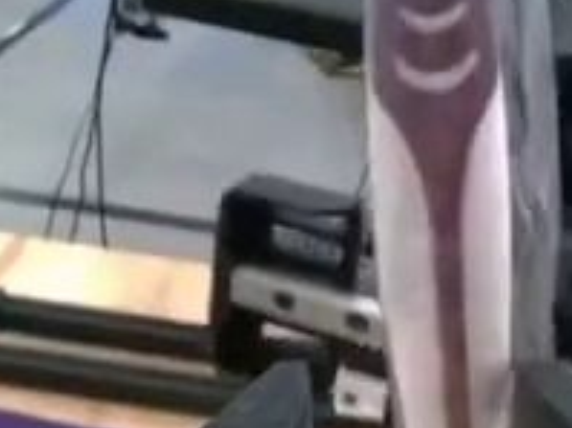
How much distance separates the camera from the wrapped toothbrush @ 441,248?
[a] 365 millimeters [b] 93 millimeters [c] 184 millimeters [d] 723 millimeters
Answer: [b]
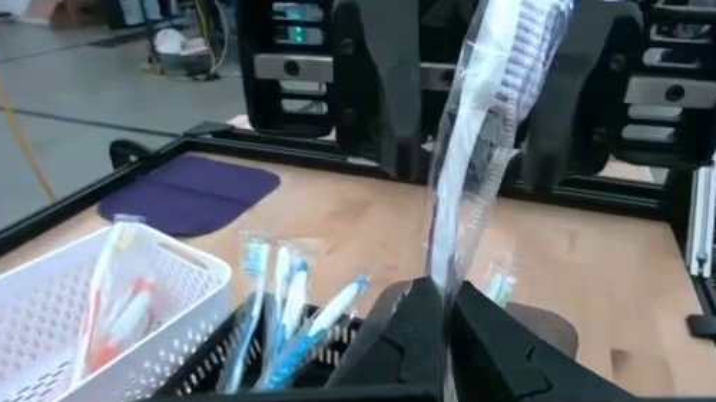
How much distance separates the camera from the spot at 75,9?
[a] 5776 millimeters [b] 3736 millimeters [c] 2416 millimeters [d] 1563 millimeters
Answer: [a]
